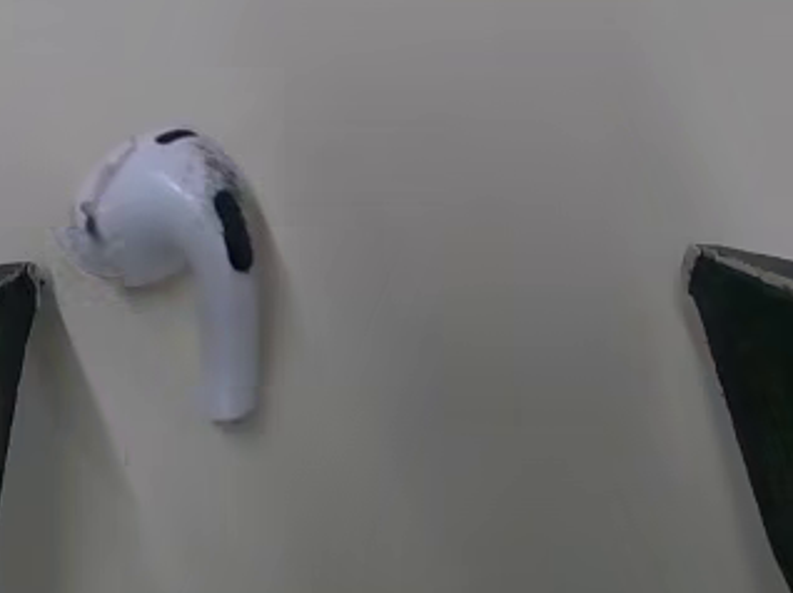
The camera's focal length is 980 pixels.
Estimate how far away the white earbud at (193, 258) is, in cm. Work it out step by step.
Actual span ≈ 2.6 cm
Edges: (105, 157), (258, 332)
Apparent span = √((258 - 105)² + (332 - 157)²) = 232 px
Distance = focal length · actual span / apparent span = 980 · 2.6 / 232 = 11.0 cm
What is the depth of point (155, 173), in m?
0.108
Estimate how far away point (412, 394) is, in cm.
11.0
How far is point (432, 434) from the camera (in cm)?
10.9
